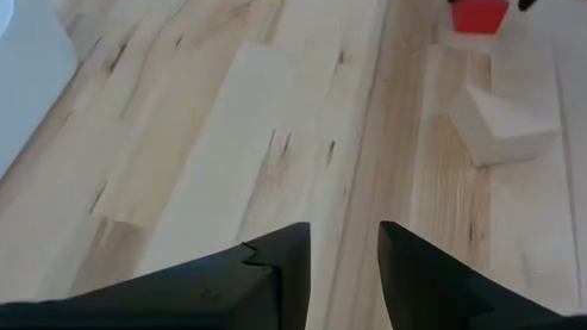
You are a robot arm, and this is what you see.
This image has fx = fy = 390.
Of the spot at (258, 138) and the pale wood wedge at pixel (504, 125), the one farther from the camera is the spot at (258, 138).
In this image, the depth of the spot at (530, 248) is roughly 19.7 centimeters.
Between the spot at (148, 268) and the spot at (450, 304), the greater distance from the camera belongs to the spot at (148, 268).
From the lens, the spot at (258, 265) is about 7.1 centimeters away.
The spot at (432, 195) lies at roughly 21.5 centimeters from the camera.
From where the picture was taken, the spot at (544, 176) is about 21.8 centimeters away.
Taking depth into account, the spot at (530, 248) and the pale wood wedge at pixel (504, 125) are 6.6 centimeters apart.
